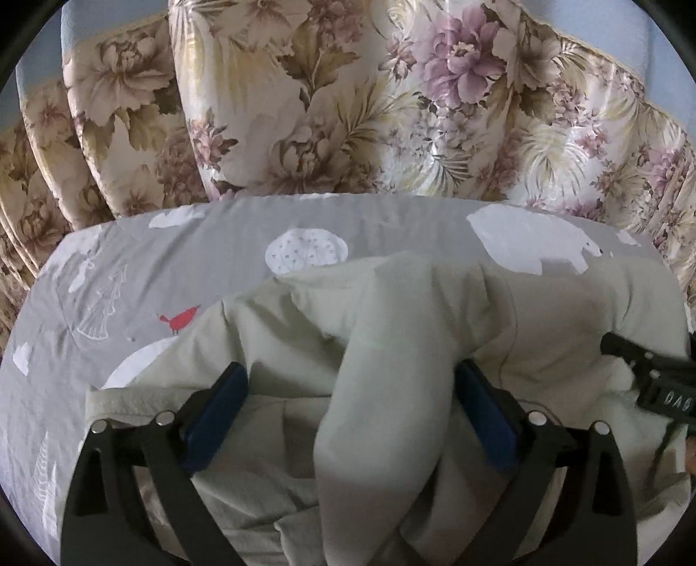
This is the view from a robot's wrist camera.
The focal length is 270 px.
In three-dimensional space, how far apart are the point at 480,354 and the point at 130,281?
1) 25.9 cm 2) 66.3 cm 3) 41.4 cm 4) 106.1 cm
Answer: 1)
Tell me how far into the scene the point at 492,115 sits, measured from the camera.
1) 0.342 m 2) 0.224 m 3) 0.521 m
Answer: 2)
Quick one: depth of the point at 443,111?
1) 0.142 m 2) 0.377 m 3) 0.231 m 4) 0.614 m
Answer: 3)
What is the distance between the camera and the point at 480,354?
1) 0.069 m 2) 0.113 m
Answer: 2)
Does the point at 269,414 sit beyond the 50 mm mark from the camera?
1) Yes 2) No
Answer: 1)
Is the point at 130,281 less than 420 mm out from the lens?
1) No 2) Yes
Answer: 2)
